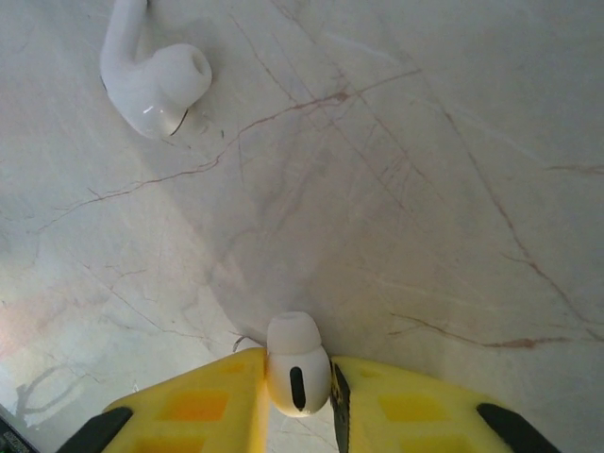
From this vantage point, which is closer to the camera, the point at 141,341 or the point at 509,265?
the point at 509,265

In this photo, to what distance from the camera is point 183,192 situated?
0.100 m

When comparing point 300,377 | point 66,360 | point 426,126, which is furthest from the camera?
point 66,360

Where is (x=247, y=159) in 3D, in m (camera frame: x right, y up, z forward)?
(-0.011, 0.015, 0.084)

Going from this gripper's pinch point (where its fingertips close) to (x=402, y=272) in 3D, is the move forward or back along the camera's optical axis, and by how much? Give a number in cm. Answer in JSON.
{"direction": "back", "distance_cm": 2.1}

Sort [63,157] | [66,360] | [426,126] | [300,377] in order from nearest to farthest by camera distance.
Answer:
[426,126], [300,377], [63,157], [66,360]

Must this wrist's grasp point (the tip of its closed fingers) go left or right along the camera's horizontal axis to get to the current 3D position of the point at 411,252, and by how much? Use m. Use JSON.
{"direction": "right", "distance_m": 0.020}

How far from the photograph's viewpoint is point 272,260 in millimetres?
90

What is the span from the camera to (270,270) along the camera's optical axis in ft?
0.302

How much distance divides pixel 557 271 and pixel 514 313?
1.0 centimetres

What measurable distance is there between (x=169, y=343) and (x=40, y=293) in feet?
0.349

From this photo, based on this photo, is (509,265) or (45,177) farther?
(45,177)

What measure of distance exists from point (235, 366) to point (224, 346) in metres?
0.037

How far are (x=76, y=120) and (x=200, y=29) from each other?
63 millimetres

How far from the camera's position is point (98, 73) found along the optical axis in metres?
0.103

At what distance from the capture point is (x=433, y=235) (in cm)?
6.6

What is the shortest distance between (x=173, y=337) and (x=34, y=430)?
296 mm

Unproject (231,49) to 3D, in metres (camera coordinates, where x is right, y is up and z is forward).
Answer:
(-0.014, 0.037, 0.076)

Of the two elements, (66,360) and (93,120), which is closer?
(93,120)

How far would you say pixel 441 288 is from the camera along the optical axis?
0.226ft

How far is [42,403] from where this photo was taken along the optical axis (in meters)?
0.268

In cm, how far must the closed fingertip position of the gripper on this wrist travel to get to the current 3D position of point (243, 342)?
2.3

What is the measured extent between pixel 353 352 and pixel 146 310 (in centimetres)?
8.3

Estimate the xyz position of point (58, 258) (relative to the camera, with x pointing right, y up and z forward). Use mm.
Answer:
(-106, -13, 163)

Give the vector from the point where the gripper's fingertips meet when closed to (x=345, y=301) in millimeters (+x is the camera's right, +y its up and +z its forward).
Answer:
(9, 19, -11)

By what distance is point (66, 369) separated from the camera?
211 millimetres

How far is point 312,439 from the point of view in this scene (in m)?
0.106
